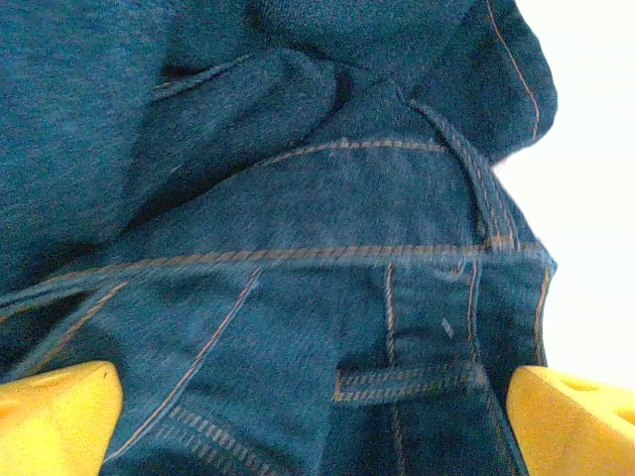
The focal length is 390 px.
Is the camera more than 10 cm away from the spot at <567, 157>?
yes

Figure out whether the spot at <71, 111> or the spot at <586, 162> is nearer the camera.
spot at <71, 111>

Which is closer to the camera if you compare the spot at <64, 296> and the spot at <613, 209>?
spot at <64, 296>

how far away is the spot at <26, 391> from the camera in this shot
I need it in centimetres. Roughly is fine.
7

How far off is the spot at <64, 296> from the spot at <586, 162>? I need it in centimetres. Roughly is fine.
26

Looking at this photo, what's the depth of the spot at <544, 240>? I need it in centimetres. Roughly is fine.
22

